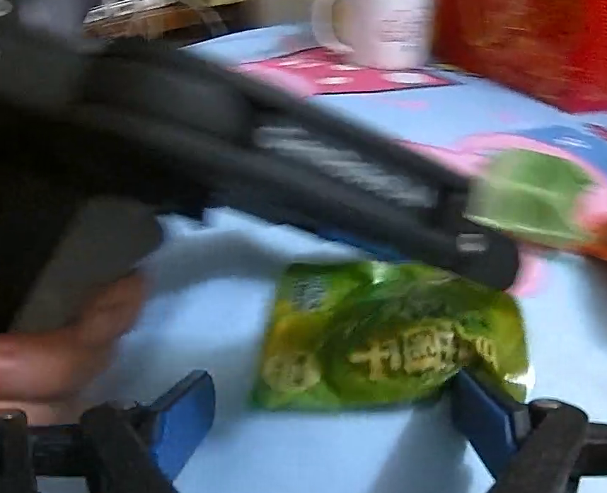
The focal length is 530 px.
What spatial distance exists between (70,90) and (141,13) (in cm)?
75.2

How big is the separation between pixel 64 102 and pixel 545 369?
6.38 inches

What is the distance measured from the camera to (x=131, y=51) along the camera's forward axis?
0.095 meters

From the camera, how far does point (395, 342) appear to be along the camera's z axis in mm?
147

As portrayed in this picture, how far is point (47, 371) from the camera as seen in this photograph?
0.373 feet

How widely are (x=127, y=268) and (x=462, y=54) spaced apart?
474mm

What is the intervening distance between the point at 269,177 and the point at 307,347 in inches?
2.79

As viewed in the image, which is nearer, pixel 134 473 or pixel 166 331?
pixel 134 473

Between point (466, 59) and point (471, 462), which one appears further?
point (466, 59)

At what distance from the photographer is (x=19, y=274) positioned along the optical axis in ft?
0.366

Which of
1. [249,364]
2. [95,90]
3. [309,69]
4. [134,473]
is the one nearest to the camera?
[134,473]

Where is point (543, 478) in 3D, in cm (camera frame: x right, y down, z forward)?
(3.4, 3.4, 6.5)

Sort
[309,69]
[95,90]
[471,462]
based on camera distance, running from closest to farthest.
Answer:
1. [95,90]
2. [471,462]
3. [309,69]

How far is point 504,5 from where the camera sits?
0.425 meters

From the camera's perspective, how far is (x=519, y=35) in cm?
42.2

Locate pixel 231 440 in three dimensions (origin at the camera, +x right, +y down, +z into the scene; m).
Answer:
(-0.022, 0.058, 0.151)

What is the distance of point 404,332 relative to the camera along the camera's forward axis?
14.8cm

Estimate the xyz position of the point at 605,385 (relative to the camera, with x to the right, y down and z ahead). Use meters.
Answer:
(0.101, 0.047, 0.152)

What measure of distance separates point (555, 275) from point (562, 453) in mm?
150

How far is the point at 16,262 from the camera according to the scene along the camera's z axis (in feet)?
0.363

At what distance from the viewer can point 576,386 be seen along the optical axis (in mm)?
154

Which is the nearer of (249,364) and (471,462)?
(471,462)

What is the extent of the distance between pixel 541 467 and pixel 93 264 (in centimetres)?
10.3
